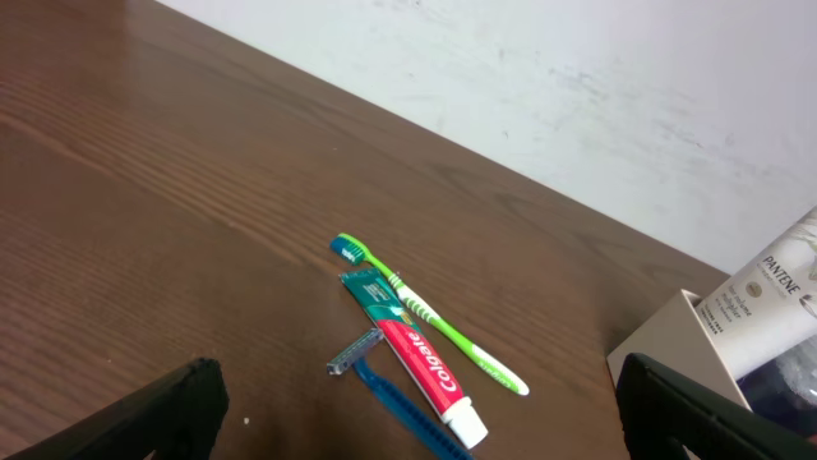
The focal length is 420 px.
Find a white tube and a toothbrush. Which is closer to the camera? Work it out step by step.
White tube: at (758, 311), depth ≈ 25.5 cm
Toothbrush: at (347, 244), depth ≈ 33.3 cm
Depths: 25.5 < 33.3
Closer: white tube
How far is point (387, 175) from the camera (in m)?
0.459
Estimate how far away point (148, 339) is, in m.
0.228
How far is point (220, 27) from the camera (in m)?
0.588
